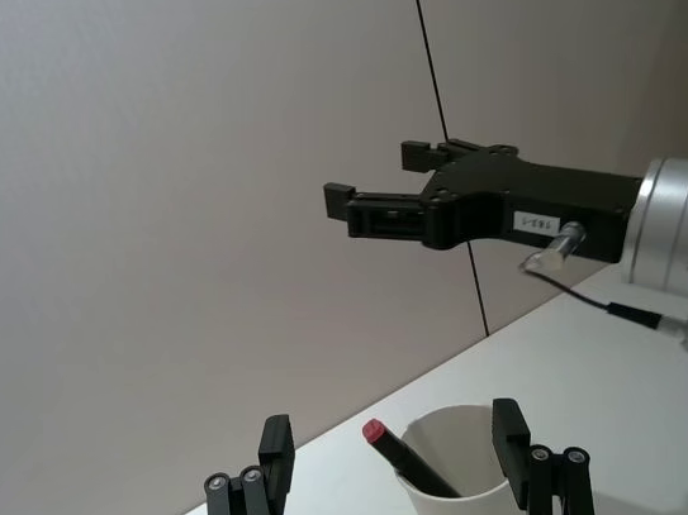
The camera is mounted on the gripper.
- camera distance: point (414, 439) less than point (431, 401)?
= yes
- What distance separates point (160, 124) from the camera (m)? Leave out the unit.
= 0.465
- What's the as-the-crow-flies distance from point (219, 295) to point (414, 439) (m)? Leave out the unit.
= 0.261
- I want to know how far point (276, 219) is from the camera. [m] Leave out the unit.
= 0.534
- How far away does point (375, 244) sit from the point where this was shot (m)? Leave out the unit.
= 0.593
